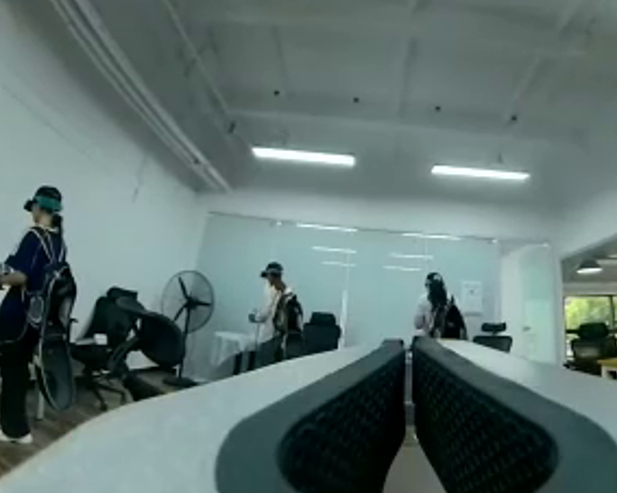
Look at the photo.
> Give me the range from the camera to the surface at (443,66).
9.6 ft
> Camera-to-surface at (110,339) range?
10.1 ft
> I need to know if the surface at (90,145) is closer than 4.7 ft to the camera.
no
> Which is farther out, the surface at (214,328) or the surface at (554,92)?
the surface at (214,328)
> If I'm looking through this camera, how far away is the surface at (352,107)?
12.6 ft
> What depth does the camera see the surface at (343,260) at?
14.8 ft
